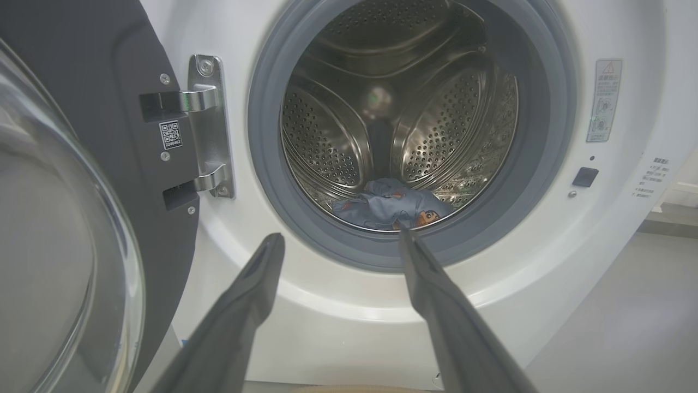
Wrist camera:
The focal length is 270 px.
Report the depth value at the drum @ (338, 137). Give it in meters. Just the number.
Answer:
0.63
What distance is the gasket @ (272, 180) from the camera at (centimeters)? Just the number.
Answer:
29
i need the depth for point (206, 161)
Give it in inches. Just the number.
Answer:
11
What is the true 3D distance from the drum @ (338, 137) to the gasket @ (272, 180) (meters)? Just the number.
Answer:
0.37
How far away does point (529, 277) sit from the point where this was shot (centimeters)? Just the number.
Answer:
35
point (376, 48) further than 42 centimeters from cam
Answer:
yes
